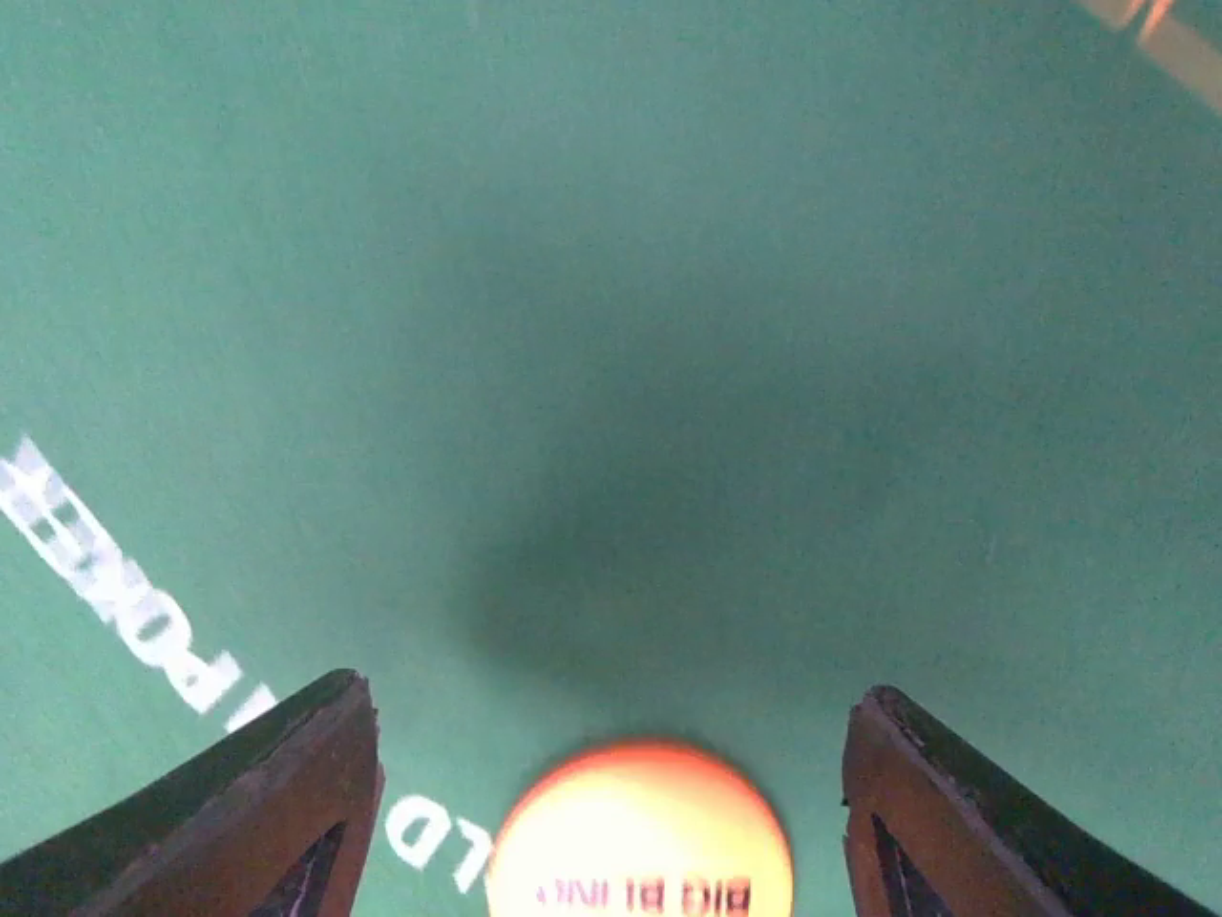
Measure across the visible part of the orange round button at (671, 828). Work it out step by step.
Real size ≈ 4.5 cm
Endpoints: (501, 828), (781, 828)
Size in pixels = 781 - 501 = 280 px
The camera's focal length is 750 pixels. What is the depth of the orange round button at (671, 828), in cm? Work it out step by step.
Depth = focal length · real size / size in pixels = 750 · 4.5 / 280 = 12.1 cm
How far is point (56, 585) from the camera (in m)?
0.12
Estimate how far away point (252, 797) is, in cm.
6.3
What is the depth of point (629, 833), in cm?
11.7
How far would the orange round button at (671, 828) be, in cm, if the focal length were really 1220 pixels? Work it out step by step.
Depth = focal length · real size / size in pixels = 1220 · 4.5 / 280 = 19.6 cm
